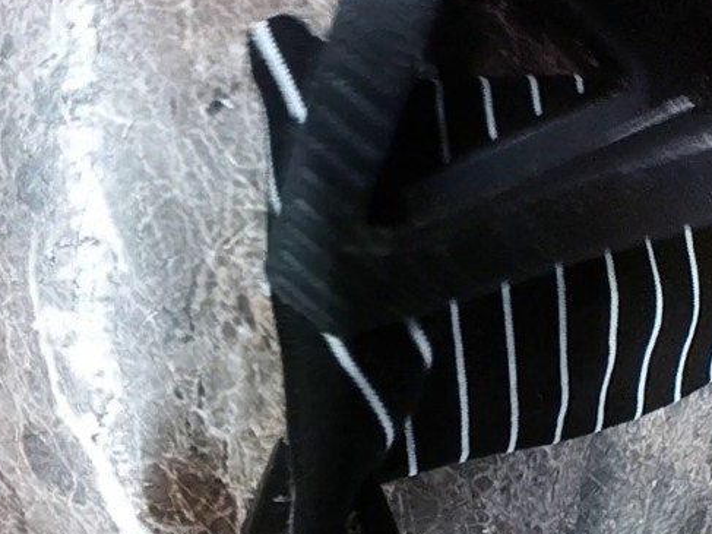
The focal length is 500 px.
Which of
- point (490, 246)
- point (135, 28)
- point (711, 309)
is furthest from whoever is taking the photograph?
point (711, 309)

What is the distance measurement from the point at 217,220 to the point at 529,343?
0.216ft

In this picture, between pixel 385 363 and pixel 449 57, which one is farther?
pixel 449 57

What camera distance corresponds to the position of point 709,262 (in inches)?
4.08

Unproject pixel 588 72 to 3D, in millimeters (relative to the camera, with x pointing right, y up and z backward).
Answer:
(52, 43, -99)

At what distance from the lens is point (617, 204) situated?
0.048 m

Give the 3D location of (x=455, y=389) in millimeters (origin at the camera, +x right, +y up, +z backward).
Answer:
(20, -24, -95)

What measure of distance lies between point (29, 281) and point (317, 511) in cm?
6.7

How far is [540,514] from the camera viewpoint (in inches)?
4.11

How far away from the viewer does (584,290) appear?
99 millimetres

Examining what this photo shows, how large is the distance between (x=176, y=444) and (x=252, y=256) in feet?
0.129

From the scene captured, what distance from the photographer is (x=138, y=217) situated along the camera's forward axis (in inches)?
3.30

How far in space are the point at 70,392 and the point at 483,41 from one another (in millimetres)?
108

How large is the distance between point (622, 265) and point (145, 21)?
11.0 cm

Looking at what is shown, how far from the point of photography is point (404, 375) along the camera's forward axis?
67 millimetres

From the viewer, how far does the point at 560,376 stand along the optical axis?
10.0 cm

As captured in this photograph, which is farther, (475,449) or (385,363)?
(475,449)

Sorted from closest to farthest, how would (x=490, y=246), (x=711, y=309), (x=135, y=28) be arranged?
(x=490, y=246) < (x=135, y=28) < (x=711, y=309)

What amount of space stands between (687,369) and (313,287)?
4.06 inches

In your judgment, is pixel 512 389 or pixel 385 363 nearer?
pixel 385 363

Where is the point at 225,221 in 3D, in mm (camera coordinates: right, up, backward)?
(-23, 8, -87)

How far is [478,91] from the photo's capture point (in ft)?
0.302

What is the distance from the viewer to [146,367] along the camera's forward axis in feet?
0.282
